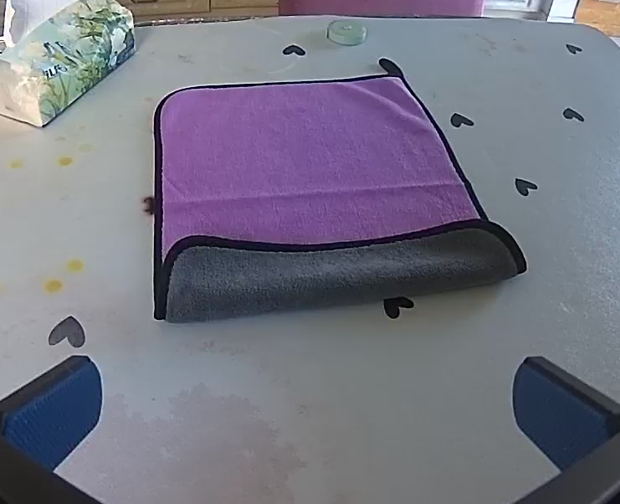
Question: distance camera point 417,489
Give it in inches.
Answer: 15.2in

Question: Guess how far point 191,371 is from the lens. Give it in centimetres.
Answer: 43.1cm

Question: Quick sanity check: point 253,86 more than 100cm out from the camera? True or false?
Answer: false

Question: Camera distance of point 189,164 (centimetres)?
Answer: 57.3cm

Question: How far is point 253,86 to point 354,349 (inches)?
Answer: 13.6in

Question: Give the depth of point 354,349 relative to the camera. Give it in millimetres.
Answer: 458mm

